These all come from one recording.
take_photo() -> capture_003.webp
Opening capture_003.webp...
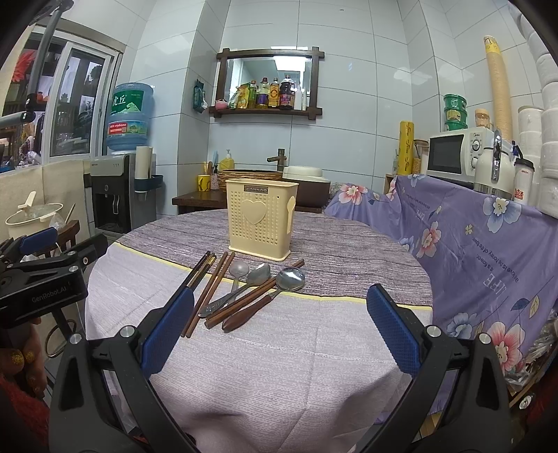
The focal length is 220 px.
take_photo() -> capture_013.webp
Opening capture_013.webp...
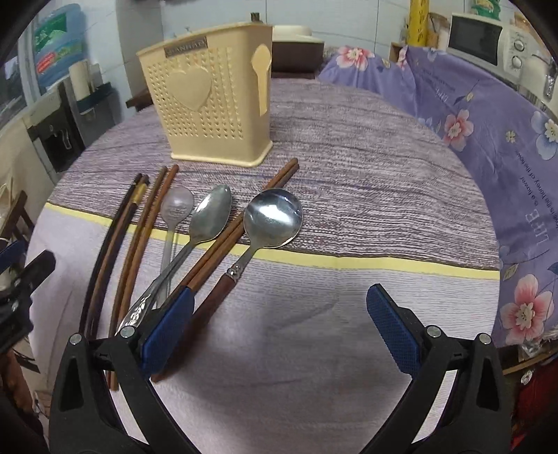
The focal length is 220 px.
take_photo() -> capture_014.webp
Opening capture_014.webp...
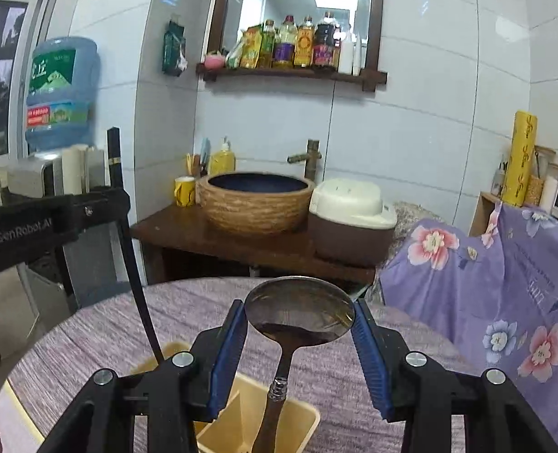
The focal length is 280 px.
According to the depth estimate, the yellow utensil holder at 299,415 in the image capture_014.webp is 0.176 m from the camera.
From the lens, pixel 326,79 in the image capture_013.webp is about 0.615 m away.
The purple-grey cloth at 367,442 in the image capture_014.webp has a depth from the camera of 0.257 m.
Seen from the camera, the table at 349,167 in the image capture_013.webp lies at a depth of 0.230 m.
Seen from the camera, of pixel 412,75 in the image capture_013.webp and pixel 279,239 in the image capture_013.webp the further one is pixel 412,75 in the image capture_013.webp.
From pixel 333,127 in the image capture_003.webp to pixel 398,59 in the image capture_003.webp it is 0.857 m.
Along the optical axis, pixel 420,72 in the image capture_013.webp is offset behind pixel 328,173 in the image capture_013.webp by 0.375 m.
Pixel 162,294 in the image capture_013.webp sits 0.138 m from the camera.
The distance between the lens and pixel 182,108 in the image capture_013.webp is 0.191 m.
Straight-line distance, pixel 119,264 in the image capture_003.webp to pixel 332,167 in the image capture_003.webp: 1.344 m.
